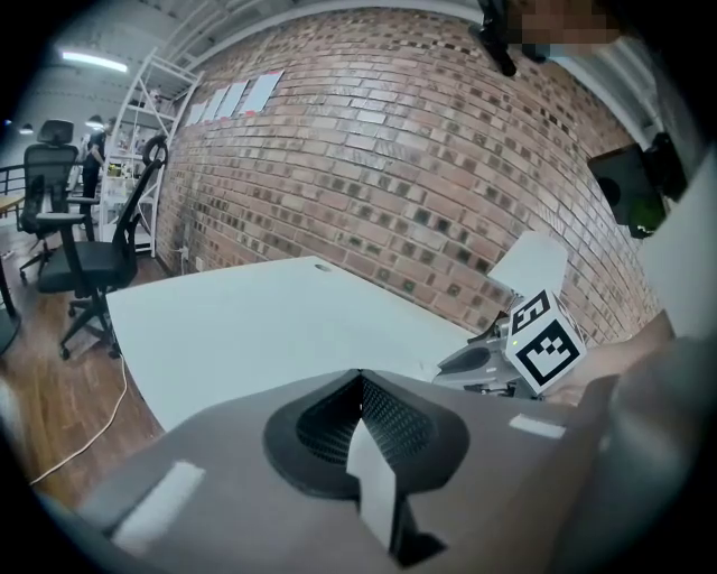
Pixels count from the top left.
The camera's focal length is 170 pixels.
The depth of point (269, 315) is 24.1 cm.
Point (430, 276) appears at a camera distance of 55.8 cm.
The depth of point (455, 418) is 4.7 cm.
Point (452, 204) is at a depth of 48.6 cm.
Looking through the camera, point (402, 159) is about 49.1 cm away.
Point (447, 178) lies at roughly 46.9 cm from the camera.
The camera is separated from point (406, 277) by 58.2 cm.
